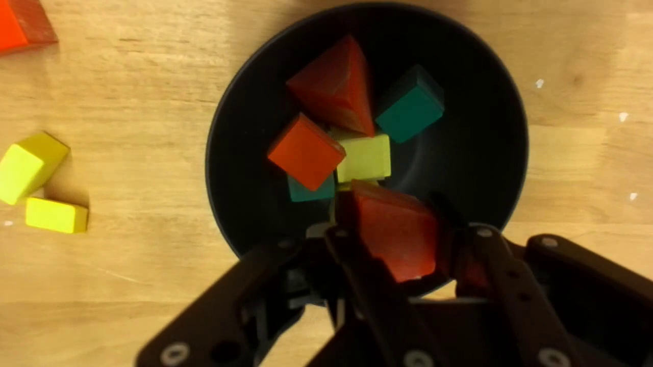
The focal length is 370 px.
1. If you subtract the horizontal image position of the orange-red block at <26, 27> from that of the green block at <411, 105>, measured from the left edge, is the result positive?
yes
2. Counting sideways only, which of the yellow block at <53, 215> or the red block at <307, 153> sits farther from the right side of the frame?
the yellow block
3. In the camera's view, should the gripper head right or left to get from the green block at <411, 105> to the orange-red block at <26, 27>?
left
4. If every pixel's x were replaced by width minus x, which side would the yellow block at <53, 215> land on, right or left?
right
